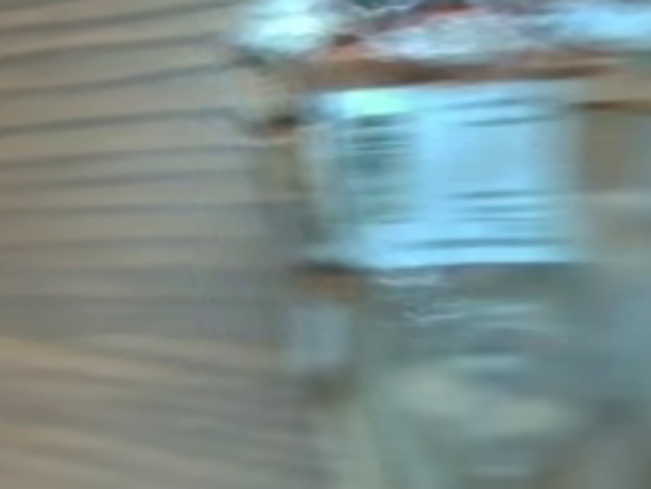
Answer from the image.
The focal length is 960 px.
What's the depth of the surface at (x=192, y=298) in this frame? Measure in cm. Approx. 26.4 centimetres
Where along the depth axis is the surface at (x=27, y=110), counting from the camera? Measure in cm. Approx. 25.8 centimetres
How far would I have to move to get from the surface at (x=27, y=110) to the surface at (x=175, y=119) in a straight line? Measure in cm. Approx. 4.2 centimetres
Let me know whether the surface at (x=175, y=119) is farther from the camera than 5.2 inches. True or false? True
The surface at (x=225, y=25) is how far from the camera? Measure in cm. Approx. 25.0 centimetres
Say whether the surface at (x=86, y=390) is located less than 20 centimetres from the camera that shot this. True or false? False
